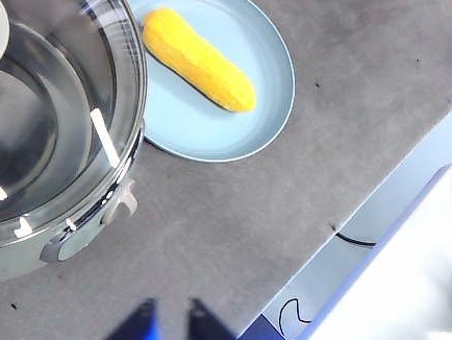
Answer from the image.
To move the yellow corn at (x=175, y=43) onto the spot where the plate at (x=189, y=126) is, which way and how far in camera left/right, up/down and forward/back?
Right: 1.3 centimeters; down: 7.6 centimeters; forward: 1.3 centimeters.
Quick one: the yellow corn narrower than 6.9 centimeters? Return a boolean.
True
